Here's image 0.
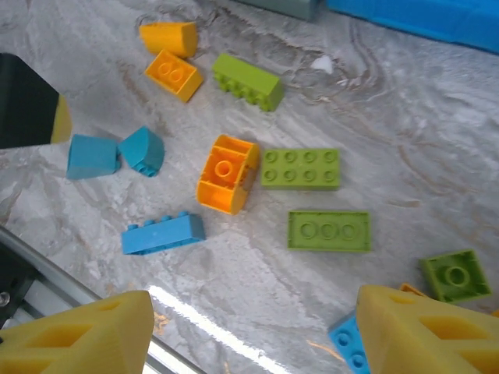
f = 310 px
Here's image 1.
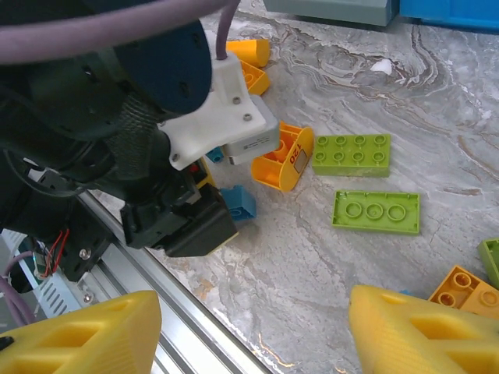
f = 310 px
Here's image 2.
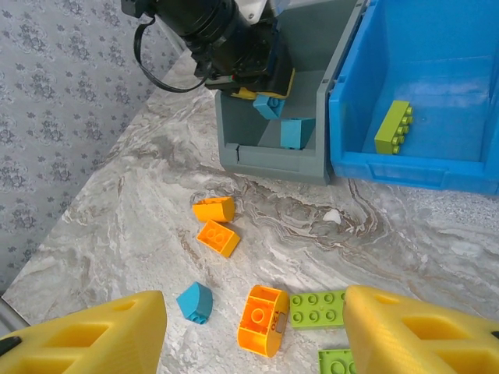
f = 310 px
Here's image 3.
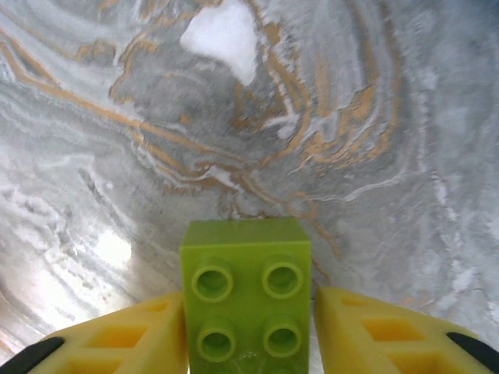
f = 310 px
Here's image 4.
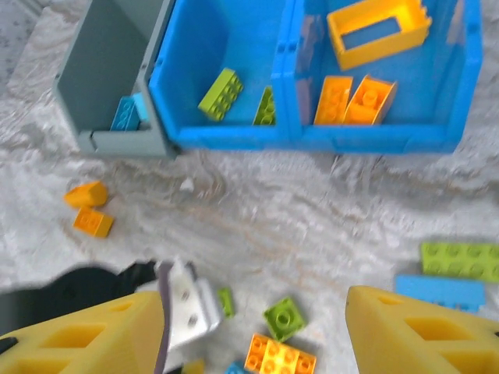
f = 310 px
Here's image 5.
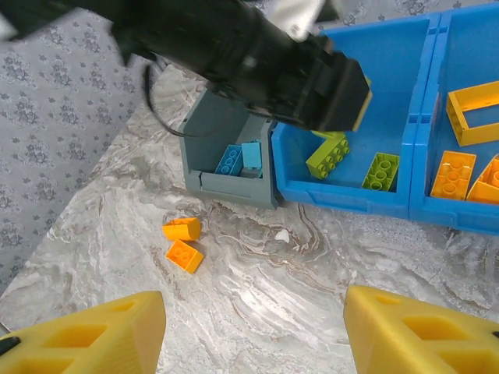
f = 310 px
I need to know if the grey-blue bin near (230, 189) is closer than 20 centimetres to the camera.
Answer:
no
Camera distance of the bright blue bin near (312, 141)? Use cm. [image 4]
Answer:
It's roughly 31.2 centimetres from the lens.
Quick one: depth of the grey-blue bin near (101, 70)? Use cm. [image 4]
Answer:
Around 44.5 centimetres.
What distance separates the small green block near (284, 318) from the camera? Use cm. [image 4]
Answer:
Maybe 29.5 centimetres.
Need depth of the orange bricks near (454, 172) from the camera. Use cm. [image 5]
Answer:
I'd estimate 33.4 centimetres.
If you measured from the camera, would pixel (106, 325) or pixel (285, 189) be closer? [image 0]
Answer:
Should be pixel (106, 325).
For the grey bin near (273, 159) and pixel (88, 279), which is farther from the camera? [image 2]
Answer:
It would be pixel (88, 279).
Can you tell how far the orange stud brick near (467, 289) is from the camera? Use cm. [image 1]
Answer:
Approximately 19.1 centimetres.
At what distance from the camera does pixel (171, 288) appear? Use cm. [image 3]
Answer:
About 9.4 centimetres from the camera.
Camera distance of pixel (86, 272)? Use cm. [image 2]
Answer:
Estimated at 48.6 centimetres.
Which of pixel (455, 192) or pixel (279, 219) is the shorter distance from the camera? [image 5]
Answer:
Pixel (455, 192) is nearer.
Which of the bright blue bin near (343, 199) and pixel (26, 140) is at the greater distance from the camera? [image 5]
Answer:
That would be pixel (26, 140).
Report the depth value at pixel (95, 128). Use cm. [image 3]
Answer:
Somewhere near 8.3 centimetres.
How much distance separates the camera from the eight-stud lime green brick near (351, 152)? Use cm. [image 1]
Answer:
26.0 centimetres.
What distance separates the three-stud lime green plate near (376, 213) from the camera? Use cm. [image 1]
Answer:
Depth: 24.1 centimetres.
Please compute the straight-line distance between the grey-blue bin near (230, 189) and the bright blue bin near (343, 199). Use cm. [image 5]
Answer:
15.5 centimetres
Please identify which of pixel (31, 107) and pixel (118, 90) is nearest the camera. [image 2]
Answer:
Should be pixel (31, 107).
